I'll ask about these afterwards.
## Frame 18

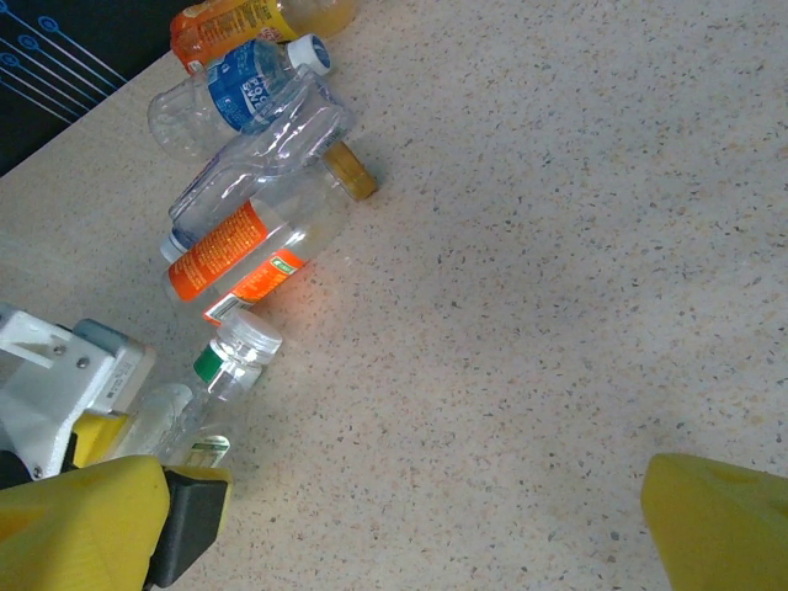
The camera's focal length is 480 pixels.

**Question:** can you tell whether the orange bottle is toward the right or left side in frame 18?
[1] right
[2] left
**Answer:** 2

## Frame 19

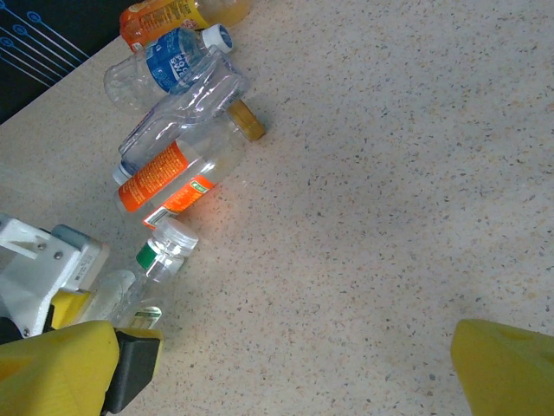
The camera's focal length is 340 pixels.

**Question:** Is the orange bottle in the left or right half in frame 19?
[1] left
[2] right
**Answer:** 1

